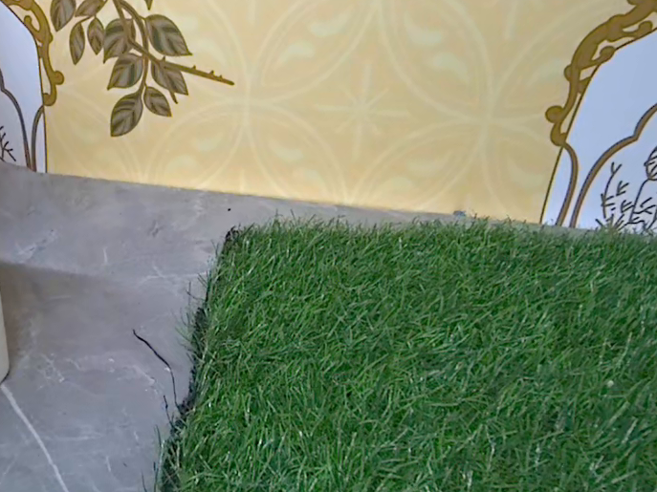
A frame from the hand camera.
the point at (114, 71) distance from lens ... 52.9 cm.
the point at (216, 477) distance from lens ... 26.7 cm.
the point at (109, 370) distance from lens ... 33.3 cm.
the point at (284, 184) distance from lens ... 56.9 cm.
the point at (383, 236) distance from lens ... 47.7 cm.
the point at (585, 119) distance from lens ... 55.3 cm.
